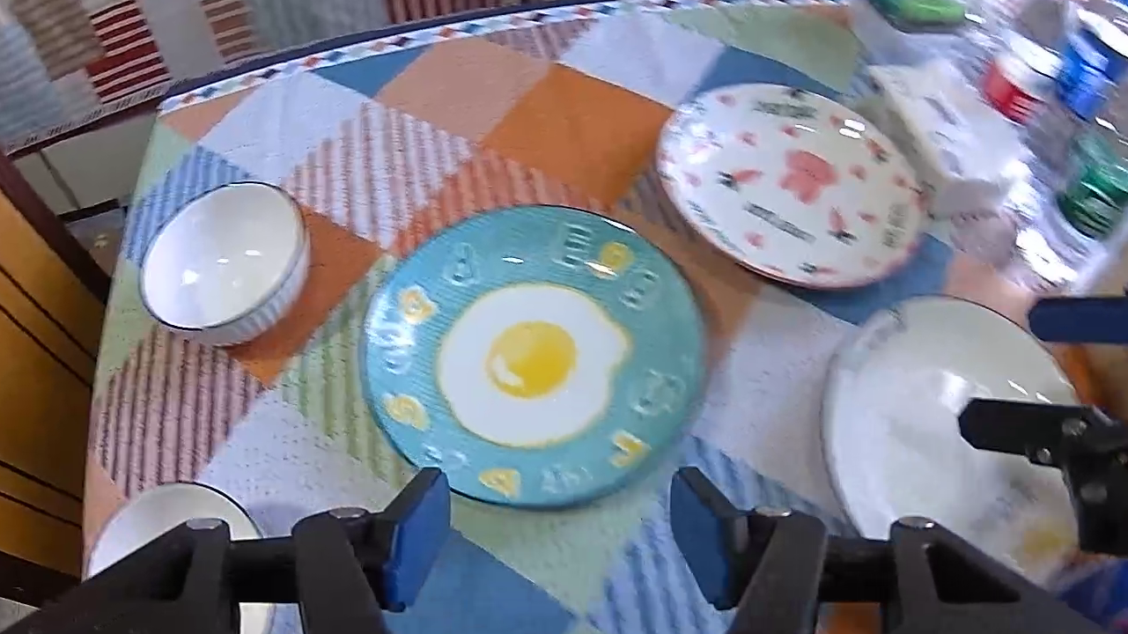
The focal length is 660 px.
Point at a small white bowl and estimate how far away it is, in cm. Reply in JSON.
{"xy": [224, 270], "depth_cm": 41.2}
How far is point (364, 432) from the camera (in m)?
0.38
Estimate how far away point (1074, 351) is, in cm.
37.9
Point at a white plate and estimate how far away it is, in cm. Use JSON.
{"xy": [792, 183], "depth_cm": 46.1}
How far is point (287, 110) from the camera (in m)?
0.54
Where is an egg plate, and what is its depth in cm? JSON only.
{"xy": [533, 362], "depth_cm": 39.1}
